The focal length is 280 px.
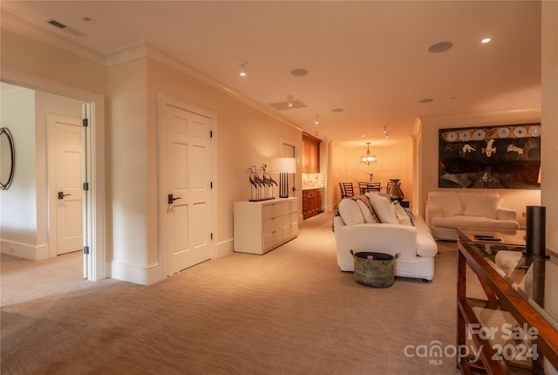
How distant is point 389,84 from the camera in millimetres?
4176

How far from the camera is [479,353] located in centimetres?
125

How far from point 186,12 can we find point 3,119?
13.4 feet

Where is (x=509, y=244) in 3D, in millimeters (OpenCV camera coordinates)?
(1379, 342, 1650)

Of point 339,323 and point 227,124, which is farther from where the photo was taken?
point 227,124

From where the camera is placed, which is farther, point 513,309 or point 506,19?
point 506,19

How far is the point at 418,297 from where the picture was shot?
2754 millimetres

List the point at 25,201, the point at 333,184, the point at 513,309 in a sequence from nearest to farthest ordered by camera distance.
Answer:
1. the point at 513,309
2. the point at 25,201
3. the point at 333,184

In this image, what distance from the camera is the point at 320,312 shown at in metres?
2.45

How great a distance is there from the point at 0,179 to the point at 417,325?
6.14 m

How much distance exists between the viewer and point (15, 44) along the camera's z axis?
255 cm

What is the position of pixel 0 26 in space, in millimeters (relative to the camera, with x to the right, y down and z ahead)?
(-2470, -1426, 2447)

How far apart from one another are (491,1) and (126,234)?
4.22 meters

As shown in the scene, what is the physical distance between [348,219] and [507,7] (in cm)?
250

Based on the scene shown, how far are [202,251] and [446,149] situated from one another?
561 centimetres

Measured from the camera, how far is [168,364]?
1763mm

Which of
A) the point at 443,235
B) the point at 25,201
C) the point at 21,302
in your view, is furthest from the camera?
the point at 443,235

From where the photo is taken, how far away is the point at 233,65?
3531mm

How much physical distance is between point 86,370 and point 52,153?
149 inches

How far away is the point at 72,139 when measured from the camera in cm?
450

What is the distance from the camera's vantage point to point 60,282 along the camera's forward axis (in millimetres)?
3176

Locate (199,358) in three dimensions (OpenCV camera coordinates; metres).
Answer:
(-0.53, 1.13, 1.82)

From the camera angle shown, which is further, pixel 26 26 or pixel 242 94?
pixel 242 94
